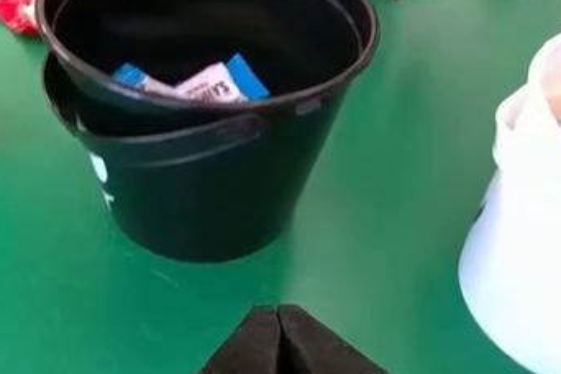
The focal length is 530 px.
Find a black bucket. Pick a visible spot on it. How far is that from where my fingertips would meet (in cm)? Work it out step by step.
Where the fingertips would meet: pixel (281, 332), depth ≈ 11.0 cm
Black bucket: pixel (156, 4), depth ≈ 28.6 cm
Forward = object depth - fingertip depth = 28.6 - 11.0 = 17.6 cm
Right of the fingertips ≈ -5.1 cm
Down from the fingertips ≈ -14.6 cm
Straight-line distance = √(forward² + right² + down²) = √(17.6² + (-5.1)² + (-14.6)²) = 23.4 cm
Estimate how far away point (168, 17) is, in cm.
29.2
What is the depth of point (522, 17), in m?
0.474
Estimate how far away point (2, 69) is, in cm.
37.6
